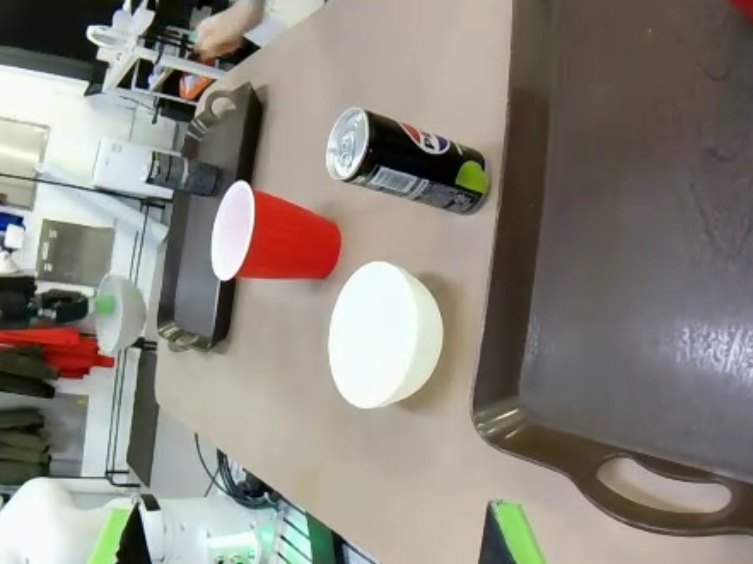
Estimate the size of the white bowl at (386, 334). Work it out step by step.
True size ≈ 10.7 cm
Edge pixels: (385, 262), (385, 404)
Size in the image = 404 − 262 = 142 px
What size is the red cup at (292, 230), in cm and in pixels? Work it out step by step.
True size ≈ 12.4 cm
Edge pixels: (214, 230), (338, 230)
Size in the image = 338 − 214 = 124 px
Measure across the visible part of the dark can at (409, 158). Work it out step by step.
True size ≈ 4.7 cm
Edge pixels: (399, 195), (418, 131)
Size in the image = √((418 − 399)² + (195 − 131)²) = 67 px
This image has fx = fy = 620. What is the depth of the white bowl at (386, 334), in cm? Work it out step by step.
Depth = focal length × true size ÷ size in the image = 620 × 10.7 ÷ 142 = 46.7 cm
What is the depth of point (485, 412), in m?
0.39
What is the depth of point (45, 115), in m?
3.57
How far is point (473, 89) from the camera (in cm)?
45.8
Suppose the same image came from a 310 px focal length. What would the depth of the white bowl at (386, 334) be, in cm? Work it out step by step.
Depth = focal length × true size ÷ size in the image = 310 × 10.7 ÷ 142 = 23.4 cm
